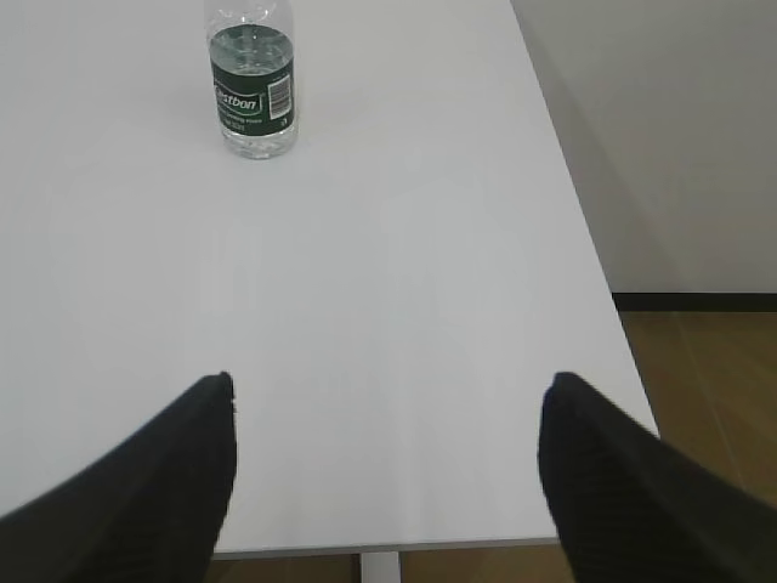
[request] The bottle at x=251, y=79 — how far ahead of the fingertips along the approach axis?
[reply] 0.312m or so.
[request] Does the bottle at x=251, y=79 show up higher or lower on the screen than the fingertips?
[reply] The bottle at x=251, y=79 is higher in the image.
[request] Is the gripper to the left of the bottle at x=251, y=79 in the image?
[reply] nope
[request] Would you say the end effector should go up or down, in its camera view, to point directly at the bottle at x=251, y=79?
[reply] Direction: up.
